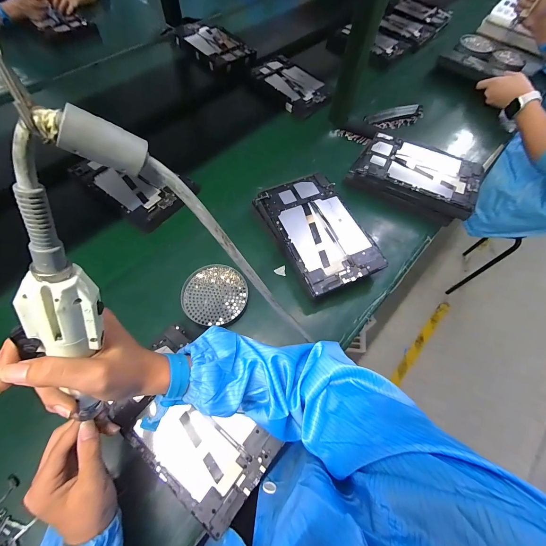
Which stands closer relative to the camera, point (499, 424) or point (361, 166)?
point (361, 166)

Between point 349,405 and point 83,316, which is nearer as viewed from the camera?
point 83,316

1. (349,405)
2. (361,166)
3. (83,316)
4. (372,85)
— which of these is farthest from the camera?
(372,85)

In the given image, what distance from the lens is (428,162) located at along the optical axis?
1.953 ft

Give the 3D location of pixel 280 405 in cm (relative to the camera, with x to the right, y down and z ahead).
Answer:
(0.9, 14.8, 29.9)

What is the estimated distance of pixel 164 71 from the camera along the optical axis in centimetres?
91.7

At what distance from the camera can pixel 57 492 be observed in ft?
0.86

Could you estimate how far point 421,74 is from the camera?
2.611ft

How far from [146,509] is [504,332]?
1480 millimetres

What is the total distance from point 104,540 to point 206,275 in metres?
0.35

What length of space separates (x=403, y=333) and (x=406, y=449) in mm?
1115

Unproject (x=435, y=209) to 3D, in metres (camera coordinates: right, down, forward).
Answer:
(0.341, -0.132, 0.560)

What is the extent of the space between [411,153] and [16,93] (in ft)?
2.23

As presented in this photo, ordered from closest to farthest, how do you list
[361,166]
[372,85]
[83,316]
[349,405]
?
1. [83,316]
2. [349,405]
3. [361,166]
4. [372,85]

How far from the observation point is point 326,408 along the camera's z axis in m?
0.30

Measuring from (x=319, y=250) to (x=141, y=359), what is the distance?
0.33 m

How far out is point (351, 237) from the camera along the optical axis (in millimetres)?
493

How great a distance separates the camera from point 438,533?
167mm

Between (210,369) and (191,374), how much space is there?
1.9 centimetres

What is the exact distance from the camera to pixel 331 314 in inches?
19.30

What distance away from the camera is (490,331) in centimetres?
121.8

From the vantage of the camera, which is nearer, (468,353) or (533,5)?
(533,5)

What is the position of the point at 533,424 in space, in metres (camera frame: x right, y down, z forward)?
(1.041, 0.606, 1.068)
